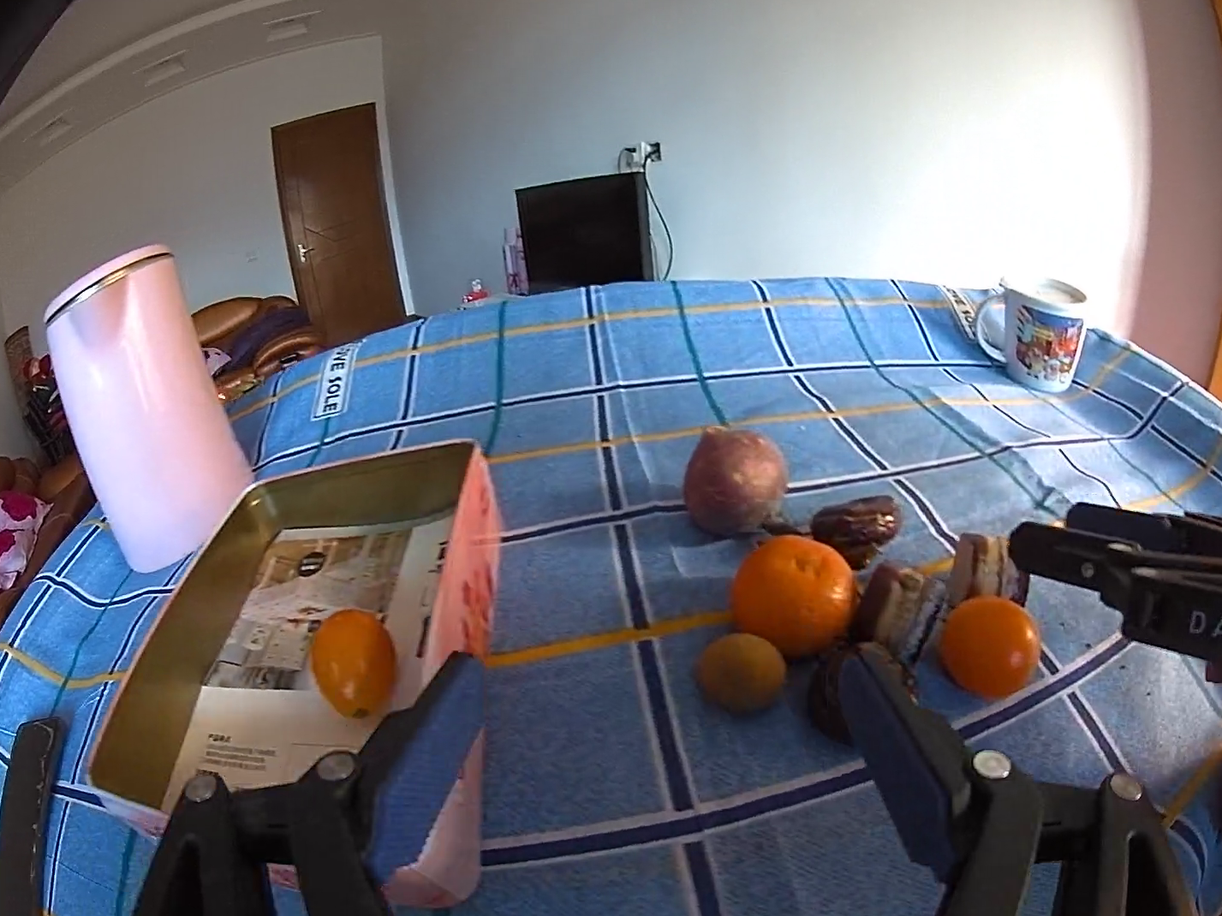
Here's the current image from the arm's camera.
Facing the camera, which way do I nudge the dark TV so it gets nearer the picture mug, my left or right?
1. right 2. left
2
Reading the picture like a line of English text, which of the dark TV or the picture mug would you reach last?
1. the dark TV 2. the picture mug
2
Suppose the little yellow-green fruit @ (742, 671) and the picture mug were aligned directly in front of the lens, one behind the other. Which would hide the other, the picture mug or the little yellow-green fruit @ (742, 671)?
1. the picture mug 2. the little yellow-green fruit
2
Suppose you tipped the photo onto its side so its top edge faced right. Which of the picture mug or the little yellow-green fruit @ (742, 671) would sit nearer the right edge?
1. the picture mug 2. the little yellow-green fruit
1
